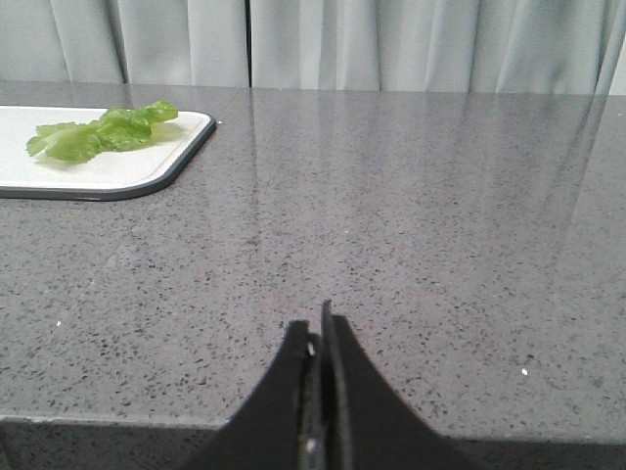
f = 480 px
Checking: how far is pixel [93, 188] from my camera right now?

373 millimeters.

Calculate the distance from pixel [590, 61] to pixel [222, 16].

535 millimeters.

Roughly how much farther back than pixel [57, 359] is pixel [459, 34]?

469 millimeters.

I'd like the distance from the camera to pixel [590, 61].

703 millimeters.

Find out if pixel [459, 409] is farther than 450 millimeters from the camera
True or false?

False.

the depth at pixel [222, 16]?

698 millimeters.

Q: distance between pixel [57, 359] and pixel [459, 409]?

178 millimeters.

